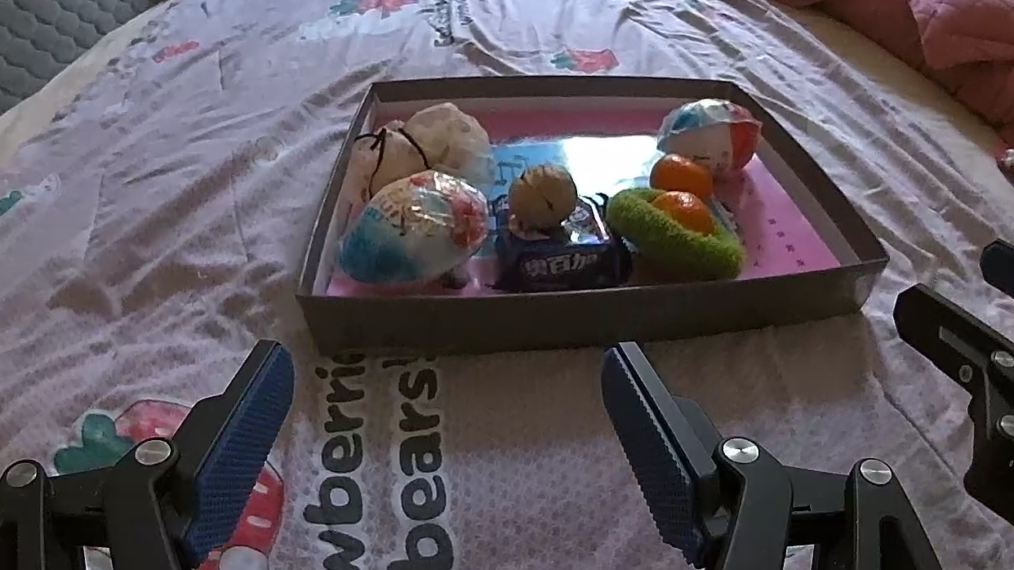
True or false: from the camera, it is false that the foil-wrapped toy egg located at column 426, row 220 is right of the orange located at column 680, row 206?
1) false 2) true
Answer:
2
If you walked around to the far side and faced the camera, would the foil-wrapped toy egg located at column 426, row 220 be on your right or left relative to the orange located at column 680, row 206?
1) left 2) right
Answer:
2
